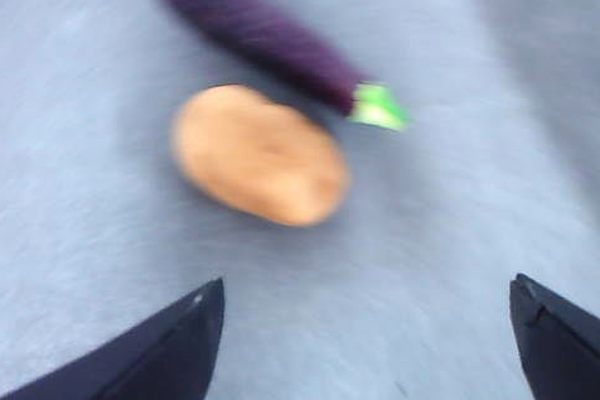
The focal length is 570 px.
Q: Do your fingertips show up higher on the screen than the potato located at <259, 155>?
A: no
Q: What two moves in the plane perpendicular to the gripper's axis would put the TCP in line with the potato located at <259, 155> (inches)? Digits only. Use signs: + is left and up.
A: (2.3, -0.8)
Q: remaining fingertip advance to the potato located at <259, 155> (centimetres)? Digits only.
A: 16.9
